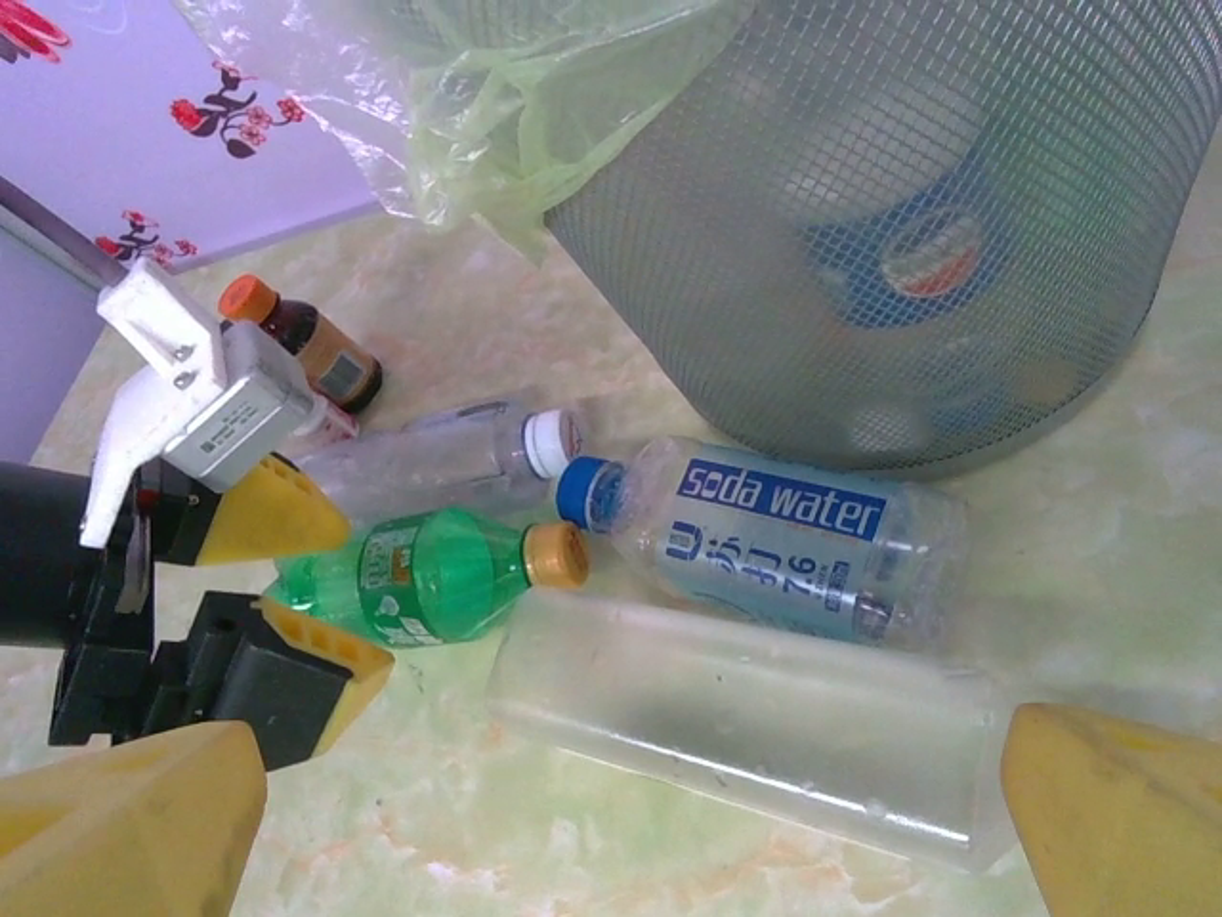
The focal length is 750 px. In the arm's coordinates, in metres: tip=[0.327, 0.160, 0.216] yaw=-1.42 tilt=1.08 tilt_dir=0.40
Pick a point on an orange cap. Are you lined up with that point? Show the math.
Orange cap: pixel (247, 298)
Where the gripper would land if it went straight down: (888, 872)
Offset right in the image ≈ -0.267 m
Offset up in the image ≈ 0.282 m
Image right, in the arm's axes = (cos(yaw), sin(yaw)) = (cos(-1.42), sin(-1.42)) = (0.150, -0.989)
Image up, in the arm's axes = (-sin(yaw), cos(yaw)) = (0.989, 0.150)
Move = offset right * image right + offset up * image up = -0.267 * (0.150, -0.989) + 0.282 * (0.989, 0.150) = (0.239, 0.306) m
New position = tip + move = (0.327, 0.160) + (0.239, 0.306) = (0.566, 0.466) m
Distance to move = sqrt(0.239^2 + 0.306^2) = 0.388 m
Lined up (within 0.02 m)? 0.388 >= 0.02, so no
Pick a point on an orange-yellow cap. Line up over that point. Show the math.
Orange-yellow cap: pixel (556, 556)
Where the gripper would land if it went straight down: (888, 872)
Offset right in the image ≈ -0.100 m
Offset up in the image ≈ 0.116 m
Image right, in the arm's axes = (cos(yaw), sin(yaw)) = (cos(-1.42), sin(-1.42)) = (0.150, -0.989)
Image up, in the arm's axes = (-sin(yaw), cos(yaw)) = (0.989, 0.150)
Move = offset right * image right + offset up * image up = -0.100 * (0.150, -0.989) + 0.116 * (0.989, 0.150) = (0.100, 0.116) m
New position = tip + move = (0.327, 0.160) + (0.100, 0.116) = (0.427, 0.276) m
Distance to move = sqrt(0.100^2 + 0.116^2) = 0.153 m
Lined up before moving (within 0.02 m)? 0.153 >= 0.02, so no
